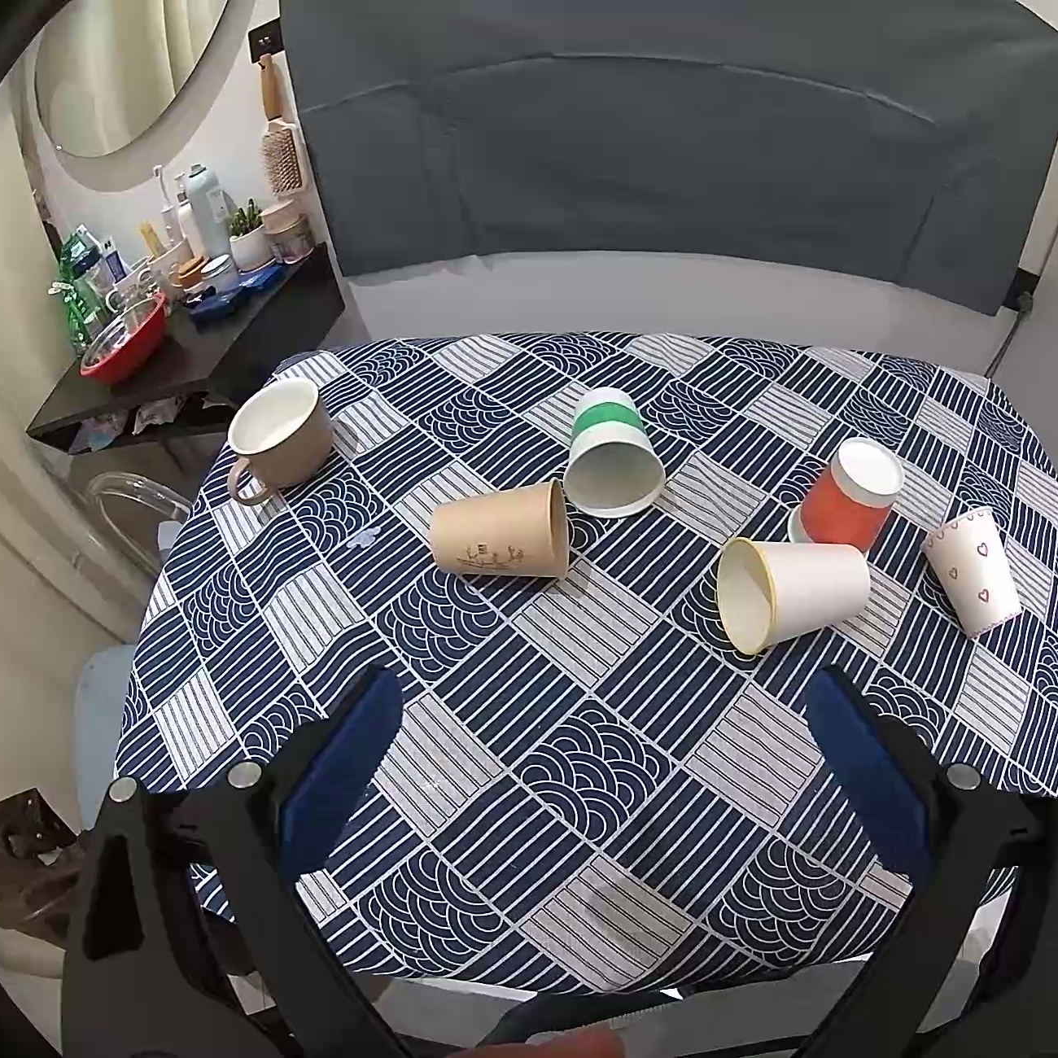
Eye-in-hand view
Input: Does the brown paper cup located at (505, 534) have a width smaller than 10 cm? Return a boolean.
Output: true
Input: Which side of the brown paper cup located at (505, 534) is the white cup located at (776, 592) on in the image, left or right?
Output: right
